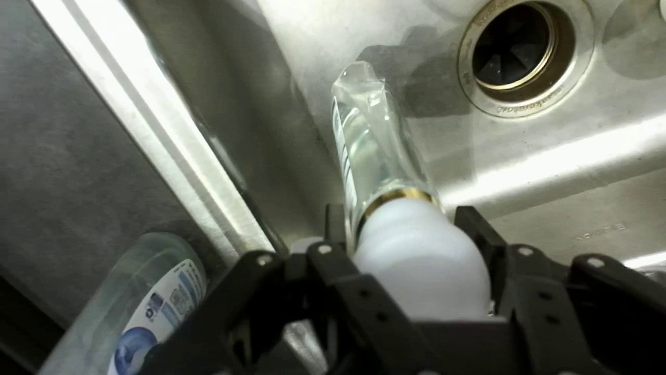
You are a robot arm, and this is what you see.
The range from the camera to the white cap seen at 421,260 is 12.3 cm.
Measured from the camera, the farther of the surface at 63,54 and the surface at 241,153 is the surface at 241,153.
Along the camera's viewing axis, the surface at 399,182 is 16.3 cm out.
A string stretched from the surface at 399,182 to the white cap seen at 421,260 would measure 4.7 cm.
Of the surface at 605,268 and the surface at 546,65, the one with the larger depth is the surface at 546,65.
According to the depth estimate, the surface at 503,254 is 12.8 cm from the camera.
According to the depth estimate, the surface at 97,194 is 27.0 cm from the camera.
